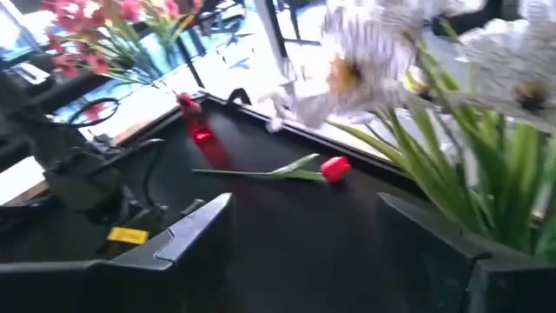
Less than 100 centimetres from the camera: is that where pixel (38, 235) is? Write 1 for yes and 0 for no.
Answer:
1
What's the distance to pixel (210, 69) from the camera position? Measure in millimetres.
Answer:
3393 millimetres.
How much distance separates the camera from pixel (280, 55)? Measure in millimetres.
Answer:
2611 millimetres.
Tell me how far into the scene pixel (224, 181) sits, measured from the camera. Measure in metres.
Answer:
0.559 metres.
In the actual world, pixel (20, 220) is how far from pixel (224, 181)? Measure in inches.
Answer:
19.3 inches.
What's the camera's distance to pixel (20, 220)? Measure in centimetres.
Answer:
63.0 centimetres.
